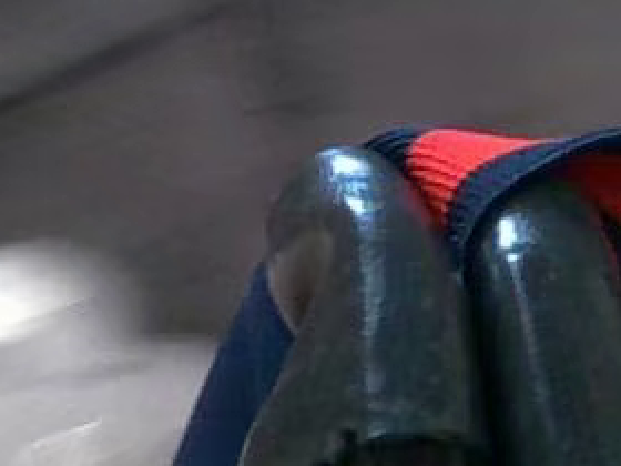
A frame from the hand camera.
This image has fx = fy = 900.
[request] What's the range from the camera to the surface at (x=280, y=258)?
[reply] 8.7 cm
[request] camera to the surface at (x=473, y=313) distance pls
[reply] 6.9 cm
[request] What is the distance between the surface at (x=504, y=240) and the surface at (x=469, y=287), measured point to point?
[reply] 0.5 cm
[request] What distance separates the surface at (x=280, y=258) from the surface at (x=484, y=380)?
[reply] 3.0 cm
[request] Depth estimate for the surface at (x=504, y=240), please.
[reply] 7.1 cm
